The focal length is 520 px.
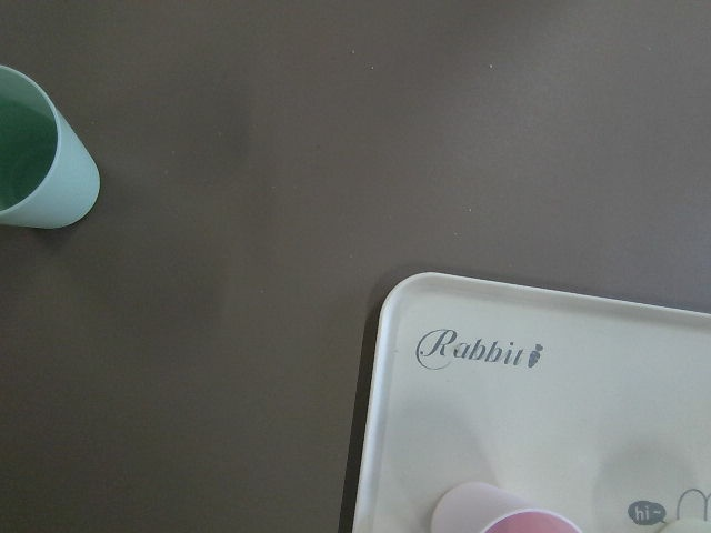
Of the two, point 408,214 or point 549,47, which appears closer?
point 408,214

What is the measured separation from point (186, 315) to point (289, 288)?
6.7 centimetres

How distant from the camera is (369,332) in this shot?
13.51 inches

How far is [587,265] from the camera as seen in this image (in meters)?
0.368

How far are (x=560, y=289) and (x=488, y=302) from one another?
55 mm

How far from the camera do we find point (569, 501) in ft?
1.141

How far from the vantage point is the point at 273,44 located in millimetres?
354

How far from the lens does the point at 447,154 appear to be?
1.191 feet

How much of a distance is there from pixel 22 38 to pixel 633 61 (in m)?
0.431

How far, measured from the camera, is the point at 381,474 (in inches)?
13.13

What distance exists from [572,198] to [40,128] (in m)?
0.352

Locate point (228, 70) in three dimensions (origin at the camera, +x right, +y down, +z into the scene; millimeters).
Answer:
(-86, -134, 348)

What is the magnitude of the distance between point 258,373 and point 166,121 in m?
0.176

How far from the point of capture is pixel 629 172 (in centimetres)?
38.0

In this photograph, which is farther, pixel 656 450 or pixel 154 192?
pixel 656 450

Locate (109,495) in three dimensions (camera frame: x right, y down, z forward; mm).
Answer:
(-149, 137, 312)

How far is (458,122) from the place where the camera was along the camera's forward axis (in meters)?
0.367

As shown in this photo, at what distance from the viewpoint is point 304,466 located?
329 mm

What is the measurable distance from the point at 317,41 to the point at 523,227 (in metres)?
0.194

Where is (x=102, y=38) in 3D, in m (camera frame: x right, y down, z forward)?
(-0.167, -0.153, 0.340)
